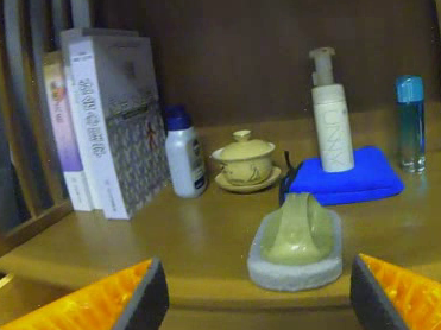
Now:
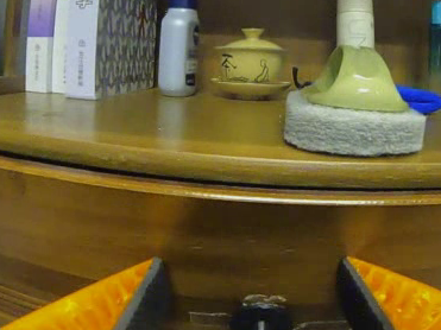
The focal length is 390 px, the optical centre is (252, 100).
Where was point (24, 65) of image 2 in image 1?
[68, 193]
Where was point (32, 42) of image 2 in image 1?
[68, 175]
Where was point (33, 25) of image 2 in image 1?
[65, 162]
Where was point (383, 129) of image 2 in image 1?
[302, 278]
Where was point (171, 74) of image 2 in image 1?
[183, 184]
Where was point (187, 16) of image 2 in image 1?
[184, 136]
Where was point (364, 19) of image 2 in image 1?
[337, 109]
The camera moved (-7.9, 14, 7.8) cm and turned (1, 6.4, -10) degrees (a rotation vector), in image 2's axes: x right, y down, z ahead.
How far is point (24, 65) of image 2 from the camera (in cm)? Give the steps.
In image 1: (68, 193)
Lens distortion: too large to triangulate
Depth ≈ 35.8 cm
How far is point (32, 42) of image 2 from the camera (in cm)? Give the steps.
In image 1: (68, 175)
Lens distortion: too large to triangulate
Depth ≈ 35.3 cm
